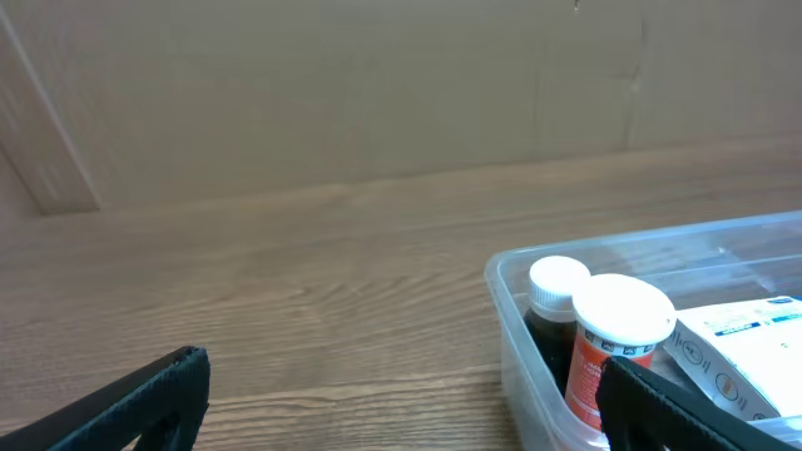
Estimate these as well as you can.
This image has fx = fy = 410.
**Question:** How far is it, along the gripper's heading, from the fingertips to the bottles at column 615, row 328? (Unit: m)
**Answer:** Around 0.040 m.

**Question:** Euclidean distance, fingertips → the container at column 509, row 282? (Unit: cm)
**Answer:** Around 15.9 cm.

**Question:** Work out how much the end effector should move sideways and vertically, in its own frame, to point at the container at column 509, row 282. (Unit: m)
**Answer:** Right 0.063 m, then down 0.063 m.

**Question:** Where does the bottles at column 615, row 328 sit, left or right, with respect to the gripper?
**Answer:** Right.

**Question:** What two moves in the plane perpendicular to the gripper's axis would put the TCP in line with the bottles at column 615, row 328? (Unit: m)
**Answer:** Right 0.075 m, then down 0.021 m.

